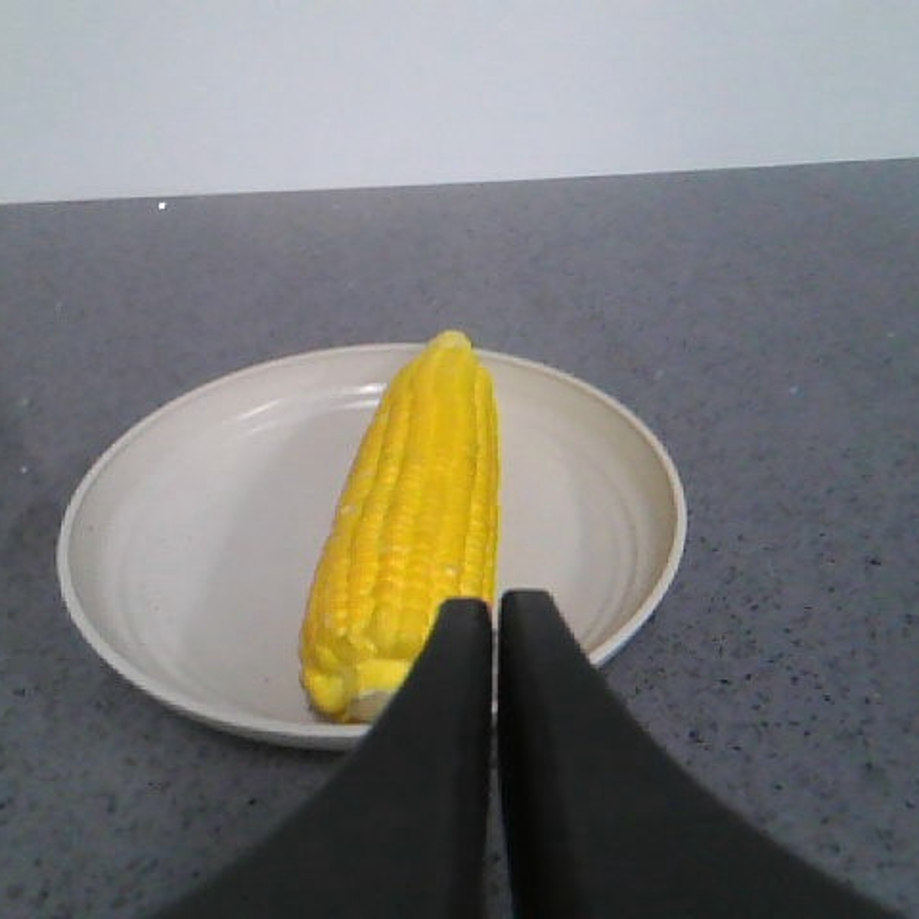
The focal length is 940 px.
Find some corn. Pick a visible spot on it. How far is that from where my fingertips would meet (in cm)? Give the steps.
Where the fingertips would meet: at (494, 649), depth ≈ 12.0 cm
Corn: at (412, 535), depth ≈ 25.9 cm
Ahead = object depth - fingertip depth = 25.9 - 12.0 = 13.9 cm
Right of the fingertips ≈ -2.2 cm
Down from the fingertips ≈ 0.3 cm
Total distance = √(ahead² + right² + down²) = √(13.9² + (-2.2)² + 0.3²) = 14.1 cm
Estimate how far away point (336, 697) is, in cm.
24.2
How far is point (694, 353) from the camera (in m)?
0.437
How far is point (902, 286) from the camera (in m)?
0.501
